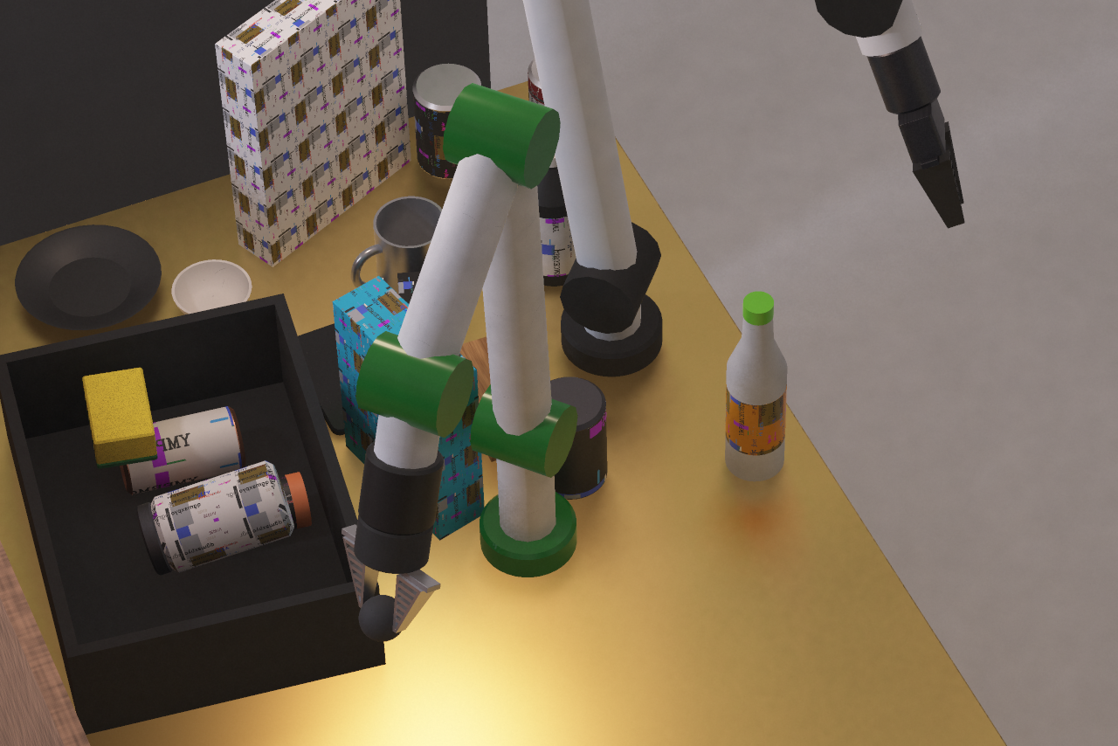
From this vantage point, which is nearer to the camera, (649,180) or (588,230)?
(588,230)

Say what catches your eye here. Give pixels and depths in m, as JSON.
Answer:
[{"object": "plate", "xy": [87, 277], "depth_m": 4.074}, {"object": "ball", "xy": [378, 618], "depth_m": 3.470}]

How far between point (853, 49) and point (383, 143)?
1522 mm

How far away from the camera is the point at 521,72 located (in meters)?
5.488

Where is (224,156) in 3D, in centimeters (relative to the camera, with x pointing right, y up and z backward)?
(-39.9, 25.7, -456.1)

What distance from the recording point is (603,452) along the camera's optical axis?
3829 mm

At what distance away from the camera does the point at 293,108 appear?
3.963 metres

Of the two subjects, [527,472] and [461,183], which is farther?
[527,472]

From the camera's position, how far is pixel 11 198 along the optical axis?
4467 millimetres

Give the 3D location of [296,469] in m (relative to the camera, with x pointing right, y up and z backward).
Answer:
(-0.266, -0.098, -3.886)

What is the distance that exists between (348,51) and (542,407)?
1.796 feet

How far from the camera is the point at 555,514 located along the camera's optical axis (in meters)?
3.776

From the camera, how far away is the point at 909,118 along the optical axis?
3623mm

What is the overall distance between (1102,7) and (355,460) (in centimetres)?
203.0

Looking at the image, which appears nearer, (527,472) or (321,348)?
(527,472)

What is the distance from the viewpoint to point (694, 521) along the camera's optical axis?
383.2 cm

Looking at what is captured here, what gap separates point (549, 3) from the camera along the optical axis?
11.918 ft

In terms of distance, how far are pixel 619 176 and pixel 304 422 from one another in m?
0.402
